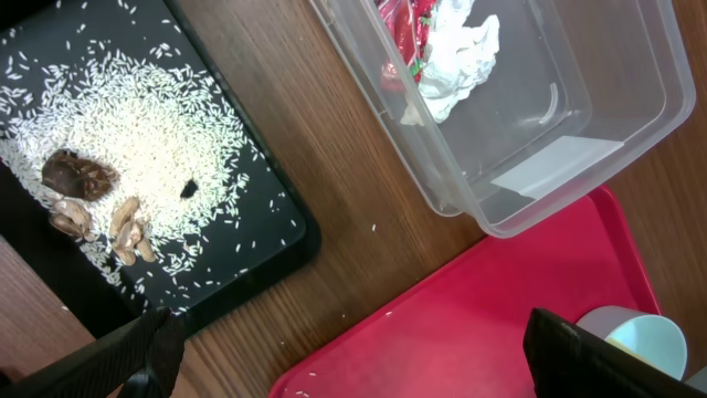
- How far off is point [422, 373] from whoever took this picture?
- 0.369 metres
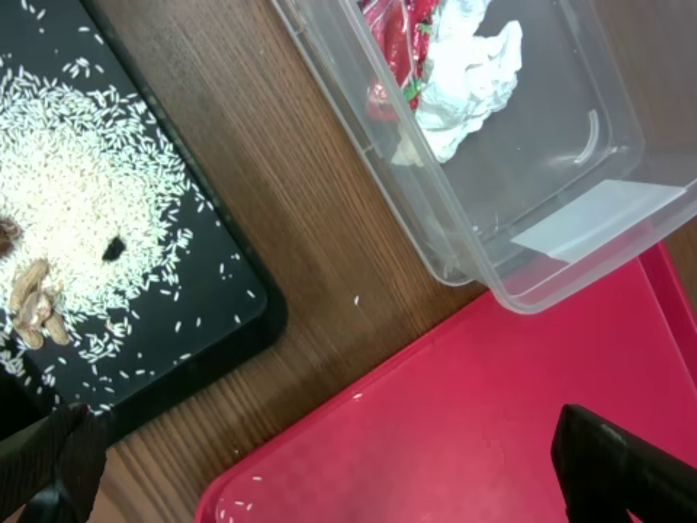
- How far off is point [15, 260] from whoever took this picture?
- 0.276 metres
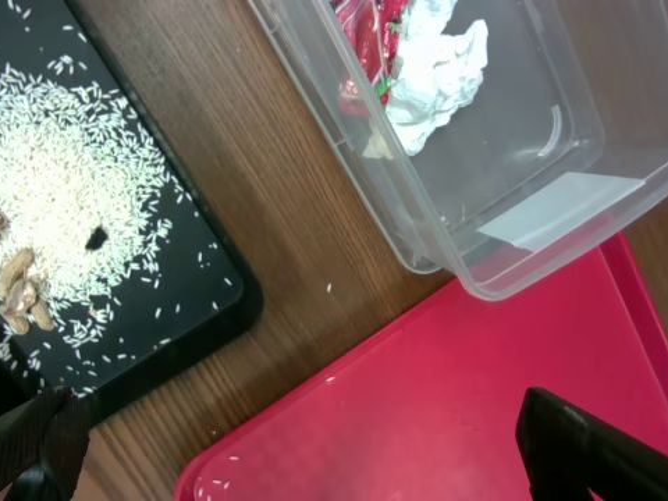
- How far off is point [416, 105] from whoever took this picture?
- 0.295 metres
